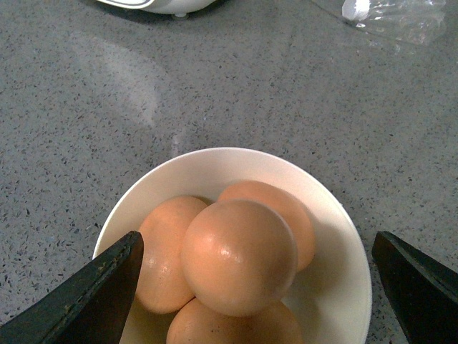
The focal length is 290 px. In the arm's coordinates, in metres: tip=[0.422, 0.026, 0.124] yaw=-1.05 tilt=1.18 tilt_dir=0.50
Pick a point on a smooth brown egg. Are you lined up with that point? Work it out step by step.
Smooth brown egg: at (164, 292)
Going straight down, the gripper lands at: (251, 239)
Error right in the picture ~ -0.033 m
Error up in the picture ~ -0.010 m
Picture right, in the arm's axes = (cos(yaw), sin(yaw)) = (cos(-1.05), sin(-1.05)) = (0.498, -0.867)
Picture up, in the arm's axes = (-sin(yaw), cos(yaw)) = (0.867, 0.498)
Move = error right * picture right + error up * picture up = -0.033 * (0.498, -0.867) + (-0.010) * (0.867, 0.498) = (-0.025, 0.024) m
Target = tip + move = (0.422, 0.026) + (-0.025, 0.024) = (0.397, 0.050) m
Length of the move = sqrt((-0.025)**2 + 0.024**2) = 0.035 m
Lined up (within 0.02 m)? 0.035 >= 0.02, so no
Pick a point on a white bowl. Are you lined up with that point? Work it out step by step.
White bowl: at (328, 297)
Going straight down, the gripper lands at: (251, 239)
Error right in the picture ~ 0.042 m
Error up in the picture ~ -0.008 m
Picture right, in the arm's axes = (cos(yaw), sin(yaw)) = (cos(-1.05), sin(-1.05)) = (0.498, -0.867)
Picture up, in the arm's axes = (-sin(yaw), cos(yaw)) = (0.867, 0.498)
Move = error right * picture right + error up * picture up = 0.042 * (0.498, -0.867) + (-0.008) * (0.867, 0.498) = (0.014, -0.040) m
Target = tip + move = (0.422, 0.026) + (0.014, -0.040) = (0.436, -0.014) m
Length of the move = sqrt(0.014**2 + (-0.040)**2) = 0.042 m
Lined up (within 0.02 m)? 0.042 >= 0.02, so no
